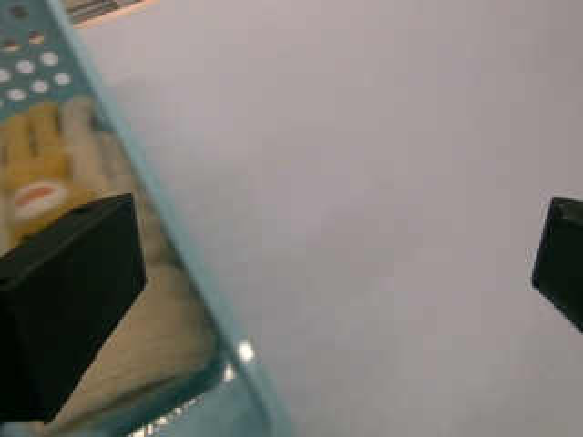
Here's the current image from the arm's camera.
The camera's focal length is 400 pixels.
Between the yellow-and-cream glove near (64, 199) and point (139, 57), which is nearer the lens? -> yellow-and-cream glove near (64, 199)
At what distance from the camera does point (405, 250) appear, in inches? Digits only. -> 9.1
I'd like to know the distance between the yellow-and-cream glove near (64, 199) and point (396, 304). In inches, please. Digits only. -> 6.7
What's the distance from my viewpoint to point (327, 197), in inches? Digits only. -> 9.8
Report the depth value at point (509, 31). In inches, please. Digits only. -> 12.9
